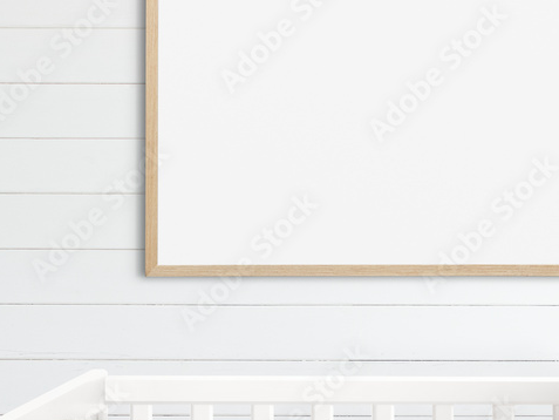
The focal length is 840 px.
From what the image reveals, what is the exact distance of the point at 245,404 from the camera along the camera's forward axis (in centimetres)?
166

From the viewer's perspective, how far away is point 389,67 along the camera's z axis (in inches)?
71.6

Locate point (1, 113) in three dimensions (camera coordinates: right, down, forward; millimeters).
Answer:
(-595, -206, 1888)

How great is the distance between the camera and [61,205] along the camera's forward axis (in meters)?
1.87

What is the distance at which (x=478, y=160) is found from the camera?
1795mm

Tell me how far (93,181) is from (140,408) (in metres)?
0.51

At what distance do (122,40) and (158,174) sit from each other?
0.99 feet

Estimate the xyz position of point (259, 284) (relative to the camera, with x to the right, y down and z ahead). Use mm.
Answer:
(-42, 163, 1832)

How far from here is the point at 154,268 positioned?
183 cm

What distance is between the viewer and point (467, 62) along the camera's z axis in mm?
1802

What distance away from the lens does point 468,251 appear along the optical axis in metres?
1.79

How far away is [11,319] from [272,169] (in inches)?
25.7

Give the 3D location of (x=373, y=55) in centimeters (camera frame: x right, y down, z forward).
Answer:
(20, -33, 182)

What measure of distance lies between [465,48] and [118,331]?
971mm

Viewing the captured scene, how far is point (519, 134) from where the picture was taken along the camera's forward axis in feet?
5.87

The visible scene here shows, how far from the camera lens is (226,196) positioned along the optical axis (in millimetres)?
1836

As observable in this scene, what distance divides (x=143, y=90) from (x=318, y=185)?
16.9 inches

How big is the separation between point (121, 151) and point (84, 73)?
0.61ft
